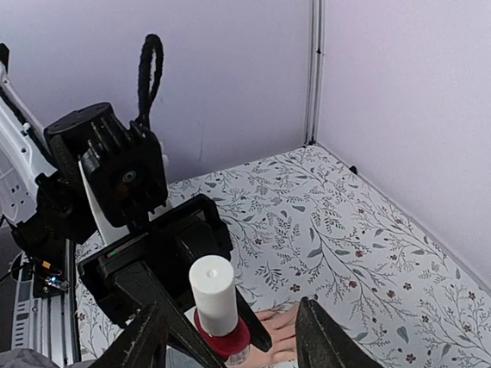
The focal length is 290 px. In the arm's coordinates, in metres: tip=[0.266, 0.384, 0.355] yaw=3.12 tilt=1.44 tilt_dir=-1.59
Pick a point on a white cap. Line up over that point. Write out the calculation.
White cap: pixel (212, 272)
Going straight down, the gripper lands at: (229, 316)
Error right in the picture ~ -0.004 m
Error up in the picture ~ 0.007 m
Picture right, in the arm's axes = (cos(yaw), sin(yaw)) = (cos(3.12), sin(3.12)) = (-1.000, 0.022)
Picture up, in the arm's axes = (-sin(yaw), cos(yaw)) = (-0.022, -1.000)
Move = error right * picture right + error up * picture up = -0.004 * (-1.000, 0.022) + 0.007 * (-0.022, -1.000) = (0.004, -0.007) m
Target = tip + move = (0.266, 0.384) + (0.004, -0.007) = (0.270, 0.377) m
Length of the move = sqrt(0.004**2 + (-0.007)**2) = 0.008 m
Already lined up (within 0.02 m)? 0.008 < 0.02, so yes
